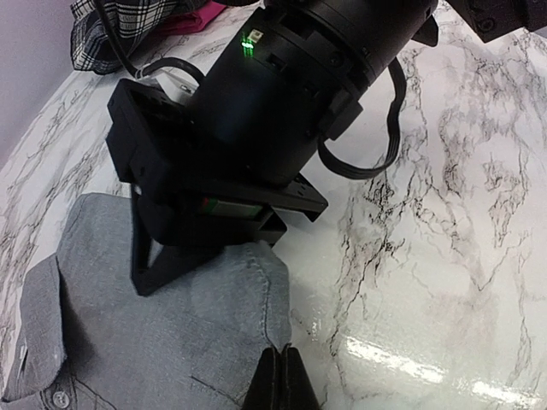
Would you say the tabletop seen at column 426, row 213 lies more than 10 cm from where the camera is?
Yes
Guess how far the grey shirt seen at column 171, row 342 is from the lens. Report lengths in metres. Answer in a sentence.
The distance between the lens and the grey shirt seen at column 171, row 342 is 0.143 m.
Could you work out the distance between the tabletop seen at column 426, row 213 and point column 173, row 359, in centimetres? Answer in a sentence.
The distance of the tabletop seen at column 426, row 213 from point column 173, row 359 is about 17.6 cm.
